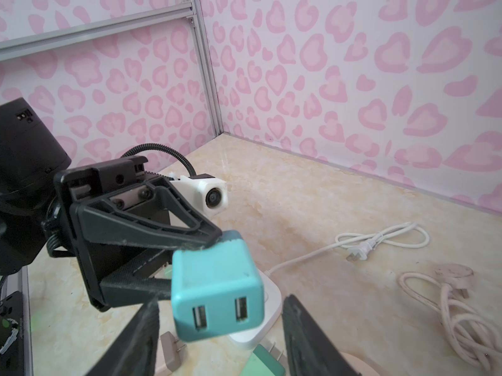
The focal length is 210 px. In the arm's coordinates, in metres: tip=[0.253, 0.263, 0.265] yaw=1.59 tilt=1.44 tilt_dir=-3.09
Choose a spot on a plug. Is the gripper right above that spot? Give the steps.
Plug: at (216, 290)
Spot straight below the gripper: (217, 309)
Offset right in the image ≈ 0.001 m
Offset up in the image ≈ 0.003 m
Image right, in the arm's axes = (cos(yaw), sin(yaw)) = (cos(1.59), sin(1.59)) = (-0.019, 1.000)
Image up, in the arm's axes = (-sin(yaw), cos(yaw)) = (-1.000, -0.019)
Move = offset right * image right + offset up * image up = 0.001 * (-0.019, 1.000) + 0.003 * (-1.000, -0.019) = (-0.003, 0.001) m
New position = tip + move = (0.253, 0.263) + (-0.003, 0.001) = (0.250, 0.264) m
Distance to move = sqrt((-0.003)^2 + 0.001^2) = 0.003 m
Lined up (within 0.02 m)? 0.003 < 0.02, so yes
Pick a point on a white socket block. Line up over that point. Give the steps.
White socket block: at (271, 302)
Spot straight below the gripper: (217, 309)
Offset right in the image ≈ 0.038 m
Offset up in the image ≈ 0.115 m
Image right, in the arm's axes = (cos(yaw), sin(yaw)) = (cos(1.59), sin(1.59)) = (-0.019, 1.000)
Image up, in the arm's axes = (-sin(yaw), cos(yaw)) = (-1.000, -0.019)
Move = offset right * image right + offset up * image up = 0.038 * (-0.019, 1.000) + 0.115 * (-1.000, -0.019) = (-0.116, 0.036) m
New position = tip + move = (0.253, 0.263) + (-0.116, 0.036) = (0.137, 0.299) m
Distance to move = sqrt((-0.116)^2 + 0.036^2) = 0.121 m
Lined up before moving (within 0.02 m)? 0.121 >= 0.02, so no
